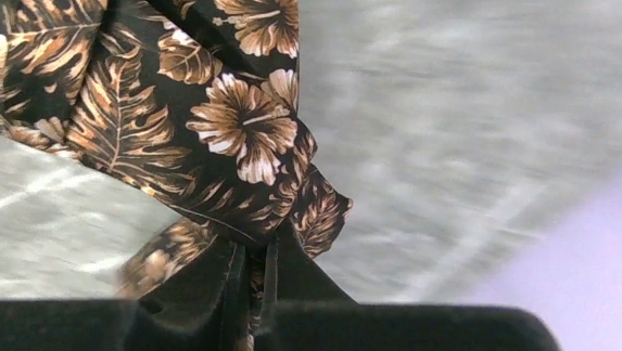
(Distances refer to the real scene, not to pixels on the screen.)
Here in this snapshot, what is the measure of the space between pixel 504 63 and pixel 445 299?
14.9 cm

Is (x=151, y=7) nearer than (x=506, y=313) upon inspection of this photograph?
No

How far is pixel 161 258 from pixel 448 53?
0.143m

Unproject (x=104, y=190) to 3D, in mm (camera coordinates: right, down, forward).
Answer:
(-80, 6, 178)

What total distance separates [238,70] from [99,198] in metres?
0.100

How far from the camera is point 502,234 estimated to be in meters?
0.275

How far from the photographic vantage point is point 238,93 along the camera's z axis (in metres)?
0.105

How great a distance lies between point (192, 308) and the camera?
2.89 inches

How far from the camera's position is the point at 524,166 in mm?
250

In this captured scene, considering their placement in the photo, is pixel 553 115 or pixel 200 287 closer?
pixel 200 287

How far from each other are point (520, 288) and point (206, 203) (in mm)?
248

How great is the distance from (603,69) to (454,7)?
0.096 meters

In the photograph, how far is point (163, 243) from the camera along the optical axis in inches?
7.22

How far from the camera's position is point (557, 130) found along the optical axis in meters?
0.243

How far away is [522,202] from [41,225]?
0.778 ft

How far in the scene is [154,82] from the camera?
0.098m

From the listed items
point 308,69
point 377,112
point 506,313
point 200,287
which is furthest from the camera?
point 377,112

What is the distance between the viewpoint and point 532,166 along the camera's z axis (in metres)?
0.252

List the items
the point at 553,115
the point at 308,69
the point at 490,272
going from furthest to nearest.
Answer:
the point at 490,272, the point at 553,115, the point at 308,69

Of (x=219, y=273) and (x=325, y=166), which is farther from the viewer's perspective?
(x=325, y=166)

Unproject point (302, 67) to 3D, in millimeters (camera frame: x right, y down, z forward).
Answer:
(-4, -41, 178)

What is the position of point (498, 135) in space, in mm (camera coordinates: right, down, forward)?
(90, -19, 232)

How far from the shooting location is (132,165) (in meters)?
0.103
